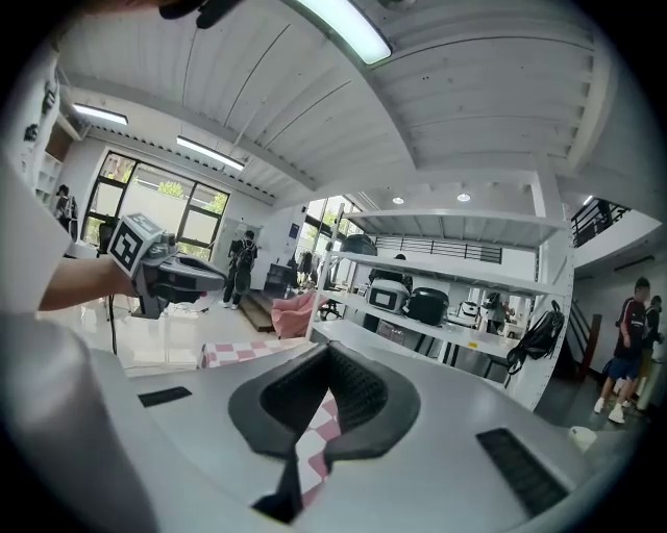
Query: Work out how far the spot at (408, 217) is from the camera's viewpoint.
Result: 1224mm
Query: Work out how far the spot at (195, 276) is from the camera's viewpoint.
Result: 189mm
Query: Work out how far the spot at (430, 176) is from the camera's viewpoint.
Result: 1580mm
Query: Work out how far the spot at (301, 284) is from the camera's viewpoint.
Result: 5333mm
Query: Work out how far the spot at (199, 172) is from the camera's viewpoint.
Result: 2723mm
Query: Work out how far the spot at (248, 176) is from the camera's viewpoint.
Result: 3182mm
